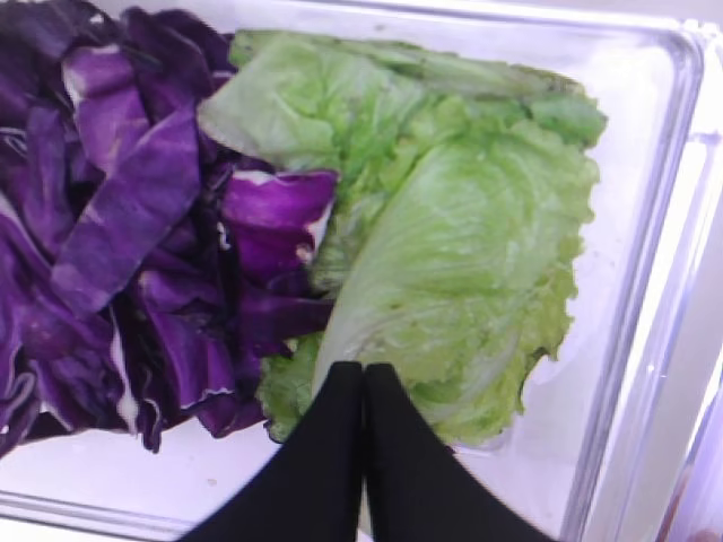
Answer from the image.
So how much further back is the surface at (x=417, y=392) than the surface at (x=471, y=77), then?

About 3 cm

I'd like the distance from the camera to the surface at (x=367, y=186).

About 13 cm

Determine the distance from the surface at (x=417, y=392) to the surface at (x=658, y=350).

About 8 cm

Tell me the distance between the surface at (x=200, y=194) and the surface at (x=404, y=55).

About 7 cm

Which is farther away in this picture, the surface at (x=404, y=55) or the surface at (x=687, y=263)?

The surface at (x=687, y=263)

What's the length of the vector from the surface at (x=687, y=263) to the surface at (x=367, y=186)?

About 10 cm

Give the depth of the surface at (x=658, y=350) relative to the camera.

About 17 cm

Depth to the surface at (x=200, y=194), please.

About 15 cm

